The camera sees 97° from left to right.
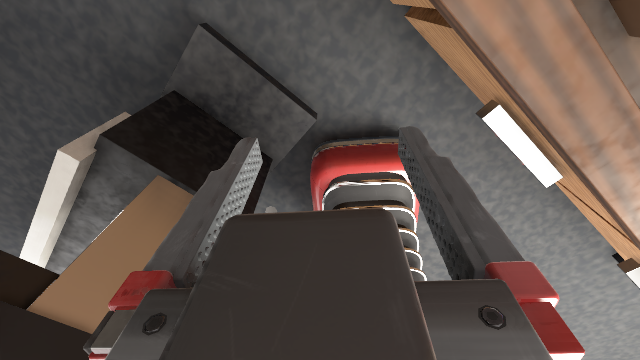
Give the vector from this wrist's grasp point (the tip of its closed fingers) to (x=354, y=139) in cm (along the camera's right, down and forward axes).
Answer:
(14.1, -15.1, 103.8)

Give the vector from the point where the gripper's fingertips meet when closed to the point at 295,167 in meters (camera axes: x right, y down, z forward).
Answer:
(-0.120, -0.038, 1.172)

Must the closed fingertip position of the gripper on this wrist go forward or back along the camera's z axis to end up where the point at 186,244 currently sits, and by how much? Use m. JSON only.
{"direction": "back", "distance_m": 0.075}

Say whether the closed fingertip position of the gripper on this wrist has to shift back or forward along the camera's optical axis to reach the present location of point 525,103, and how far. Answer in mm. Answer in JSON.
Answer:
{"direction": "forward", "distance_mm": 74}

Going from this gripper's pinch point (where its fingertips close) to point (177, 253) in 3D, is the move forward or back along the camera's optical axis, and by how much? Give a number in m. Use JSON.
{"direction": "back", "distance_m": 0.078}

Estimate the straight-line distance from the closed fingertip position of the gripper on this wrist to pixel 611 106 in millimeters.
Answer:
255

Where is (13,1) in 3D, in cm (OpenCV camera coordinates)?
(-108.5, -63.2, 100.7)

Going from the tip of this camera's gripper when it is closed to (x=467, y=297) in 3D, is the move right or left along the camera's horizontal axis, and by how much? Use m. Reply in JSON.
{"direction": "right", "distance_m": 0.025}

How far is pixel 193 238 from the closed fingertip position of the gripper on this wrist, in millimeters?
95

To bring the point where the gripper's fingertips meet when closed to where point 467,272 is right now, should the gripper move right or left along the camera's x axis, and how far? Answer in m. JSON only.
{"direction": "right", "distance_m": 0.037}

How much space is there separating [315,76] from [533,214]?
4.227 ft

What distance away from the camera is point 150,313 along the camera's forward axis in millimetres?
61

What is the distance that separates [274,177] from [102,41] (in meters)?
0.842

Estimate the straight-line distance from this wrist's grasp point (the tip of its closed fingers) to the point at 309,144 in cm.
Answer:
111.5

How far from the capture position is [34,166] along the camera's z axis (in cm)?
138.4

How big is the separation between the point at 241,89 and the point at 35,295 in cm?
80.7

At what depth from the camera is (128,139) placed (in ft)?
2.463

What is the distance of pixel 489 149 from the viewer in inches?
49.49

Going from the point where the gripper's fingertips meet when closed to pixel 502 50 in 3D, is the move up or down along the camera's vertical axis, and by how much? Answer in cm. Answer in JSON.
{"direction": "up", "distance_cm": 8.0}

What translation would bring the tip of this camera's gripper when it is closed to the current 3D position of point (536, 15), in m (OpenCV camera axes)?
(0.152, -0.099, 0.039)
